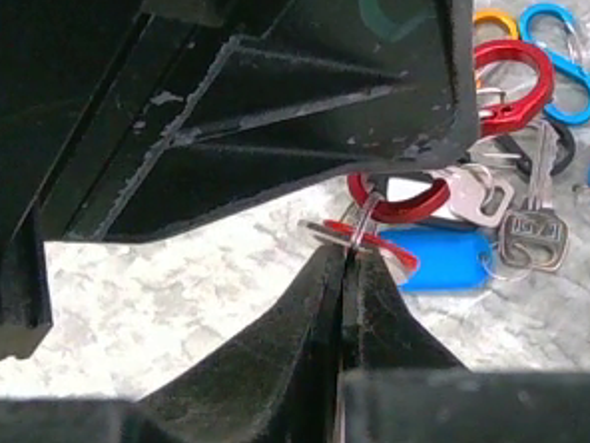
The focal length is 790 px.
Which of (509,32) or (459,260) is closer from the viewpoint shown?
(459,260)

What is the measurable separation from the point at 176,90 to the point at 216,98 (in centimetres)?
1.4

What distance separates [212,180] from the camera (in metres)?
0.113

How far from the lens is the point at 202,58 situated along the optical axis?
0.076 meters

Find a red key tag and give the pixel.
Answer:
[401,258]

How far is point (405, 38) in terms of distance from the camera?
109 millimetres

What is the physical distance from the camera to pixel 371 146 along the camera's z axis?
0.134m

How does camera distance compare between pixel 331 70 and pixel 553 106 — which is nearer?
pixel 331 70

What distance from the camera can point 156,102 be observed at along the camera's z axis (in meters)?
0.081

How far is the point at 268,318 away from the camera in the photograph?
108 mm

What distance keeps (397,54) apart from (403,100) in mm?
14

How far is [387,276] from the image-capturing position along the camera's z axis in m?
0.126

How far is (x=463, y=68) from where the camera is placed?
117 millimetres

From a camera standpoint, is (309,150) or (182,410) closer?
(182,410)

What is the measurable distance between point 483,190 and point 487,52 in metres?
0.055

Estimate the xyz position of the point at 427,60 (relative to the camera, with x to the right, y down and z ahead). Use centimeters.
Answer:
(2.0, -2.4, 11.5)

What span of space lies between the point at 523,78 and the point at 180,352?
0.163 m

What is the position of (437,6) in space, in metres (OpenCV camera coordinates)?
(0.019, -0.028, 0.100)
